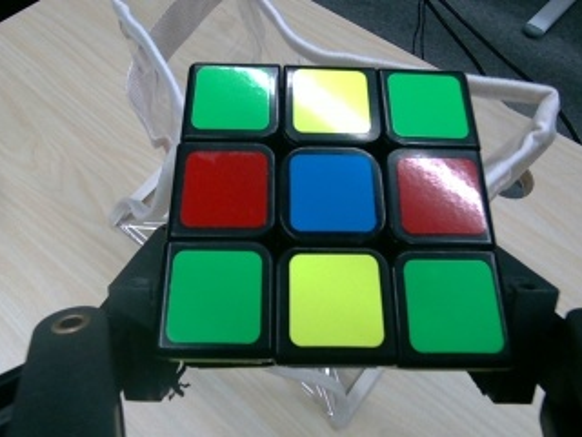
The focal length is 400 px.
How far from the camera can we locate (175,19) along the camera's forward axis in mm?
252

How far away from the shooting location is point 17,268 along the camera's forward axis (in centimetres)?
31.8

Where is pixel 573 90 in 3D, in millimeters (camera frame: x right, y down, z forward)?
(949, -431, 1346)

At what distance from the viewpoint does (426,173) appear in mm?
66

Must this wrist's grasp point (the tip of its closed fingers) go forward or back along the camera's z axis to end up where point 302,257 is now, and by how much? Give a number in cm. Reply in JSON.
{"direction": "back", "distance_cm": 5.3}

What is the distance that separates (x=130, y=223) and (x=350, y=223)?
1.040 feet

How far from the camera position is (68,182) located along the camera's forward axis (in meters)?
0.36

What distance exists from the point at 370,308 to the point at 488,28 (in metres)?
1.74

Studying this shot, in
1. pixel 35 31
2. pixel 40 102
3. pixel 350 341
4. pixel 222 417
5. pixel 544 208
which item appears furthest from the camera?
pixel 35 31

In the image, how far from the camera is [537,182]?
0.38 m

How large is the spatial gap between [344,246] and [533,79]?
5.280 ft

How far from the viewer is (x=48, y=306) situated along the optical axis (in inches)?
12.01

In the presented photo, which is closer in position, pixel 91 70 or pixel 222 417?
pixel 222 417

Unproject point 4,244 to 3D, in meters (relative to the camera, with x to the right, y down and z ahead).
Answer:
(-0.244, 0.022, 0.327)

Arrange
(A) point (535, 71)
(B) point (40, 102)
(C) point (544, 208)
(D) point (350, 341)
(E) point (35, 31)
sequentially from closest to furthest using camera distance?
(D) point (350, 341)
(C) point (544, 208)
(B) point (40, 102)
(E) point (35, 31)
(A) point (535, 71)

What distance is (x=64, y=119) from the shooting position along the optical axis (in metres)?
0.39

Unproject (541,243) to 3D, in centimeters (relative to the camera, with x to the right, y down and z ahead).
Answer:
(21.9, 2.2, 35.1)

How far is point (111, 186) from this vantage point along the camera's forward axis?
0.36m

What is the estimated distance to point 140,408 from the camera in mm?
276

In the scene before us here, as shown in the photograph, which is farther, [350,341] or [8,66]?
[8,66]

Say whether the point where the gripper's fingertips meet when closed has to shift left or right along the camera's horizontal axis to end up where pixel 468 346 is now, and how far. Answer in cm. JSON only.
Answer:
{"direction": "right", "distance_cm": 1.9}

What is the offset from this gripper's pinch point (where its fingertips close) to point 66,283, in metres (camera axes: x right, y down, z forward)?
(-0.188, 0.046, 0.202)

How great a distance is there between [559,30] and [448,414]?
5.590ft

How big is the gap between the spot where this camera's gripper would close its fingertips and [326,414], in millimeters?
215

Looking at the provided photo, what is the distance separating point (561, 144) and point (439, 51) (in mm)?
1135

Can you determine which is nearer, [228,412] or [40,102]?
[228,412]
